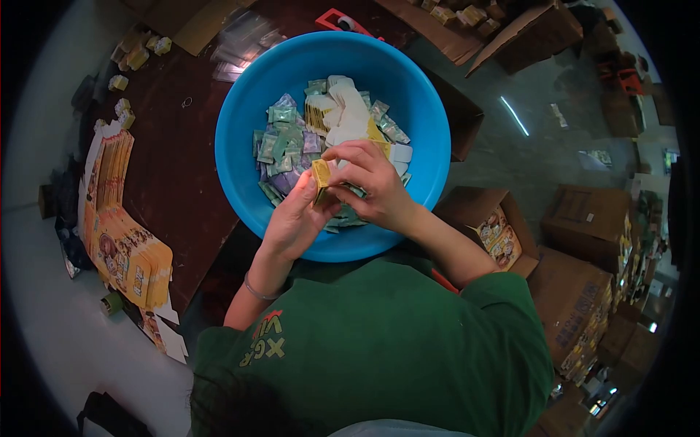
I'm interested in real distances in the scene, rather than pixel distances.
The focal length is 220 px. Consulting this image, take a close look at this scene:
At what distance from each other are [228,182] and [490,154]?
1234 mm

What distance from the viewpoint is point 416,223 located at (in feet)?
0.97

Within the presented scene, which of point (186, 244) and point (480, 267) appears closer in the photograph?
point (480, 267)

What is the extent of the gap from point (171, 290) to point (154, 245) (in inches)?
5.15

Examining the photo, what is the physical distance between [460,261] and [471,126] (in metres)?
0.53

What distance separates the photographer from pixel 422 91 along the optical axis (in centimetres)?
31.8

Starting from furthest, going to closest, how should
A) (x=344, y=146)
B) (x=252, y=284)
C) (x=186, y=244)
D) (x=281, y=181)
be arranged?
(x=186, y=244) > (x=281, y=181) > (x=252, y=284) > (x=344, y=146)

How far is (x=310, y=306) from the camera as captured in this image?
0.784 feet

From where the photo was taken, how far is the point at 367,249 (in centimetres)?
36.9

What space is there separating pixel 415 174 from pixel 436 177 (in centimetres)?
4.9

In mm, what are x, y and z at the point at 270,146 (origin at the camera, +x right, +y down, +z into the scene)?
(-138, -125, 384)

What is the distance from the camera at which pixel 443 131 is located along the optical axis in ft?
1.12

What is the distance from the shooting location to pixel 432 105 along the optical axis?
1.077ft

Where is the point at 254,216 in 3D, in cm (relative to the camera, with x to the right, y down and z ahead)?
(-14.4, 0.5, 33.9)

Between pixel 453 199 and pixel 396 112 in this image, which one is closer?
pixel 396 112

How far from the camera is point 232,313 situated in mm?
332

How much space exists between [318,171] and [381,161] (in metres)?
0.09

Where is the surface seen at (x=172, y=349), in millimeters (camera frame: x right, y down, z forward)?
(-566, 448, 468)

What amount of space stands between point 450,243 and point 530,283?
1.24 meters

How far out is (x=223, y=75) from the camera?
1.278 ft

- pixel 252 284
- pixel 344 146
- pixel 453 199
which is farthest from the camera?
pixel 453 199

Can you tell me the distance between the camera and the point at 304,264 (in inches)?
16.66

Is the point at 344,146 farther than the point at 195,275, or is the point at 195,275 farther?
the point at 195,275
